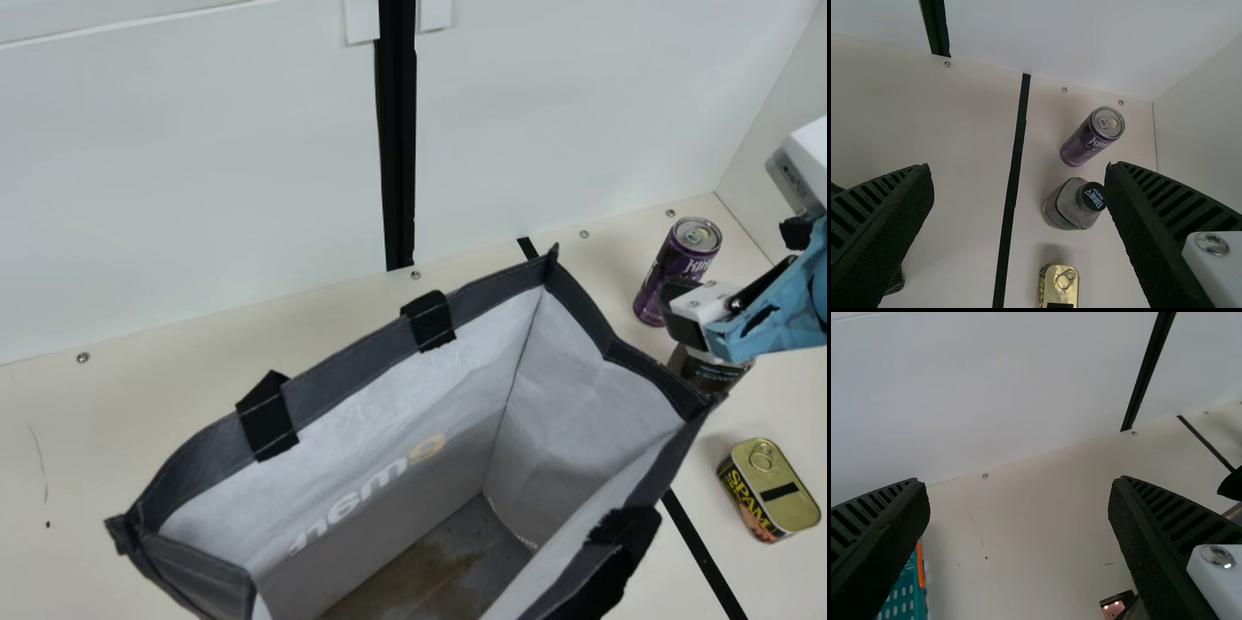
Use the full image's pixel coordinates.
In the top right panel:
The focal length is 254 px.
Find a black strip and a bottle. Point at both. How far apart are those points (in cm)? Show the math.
Black strip: pixel (1019, 121), depth ≈ 51.6 cm
Bottle: pixel (1070, 209), depth ≈ 34.3 cm
Offset across the image ≈ 16.2 cm
Depth offset = 51.6 − 34.3 = 17.3 cm
Straight-line distance = √(offset across the image² + depth offset²) = √(16.2² + 17.3²) = 23.7 cm
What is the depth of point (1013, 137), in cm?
50.1
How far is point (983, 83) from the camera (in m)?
0.53
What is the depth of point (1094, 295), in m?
0.44
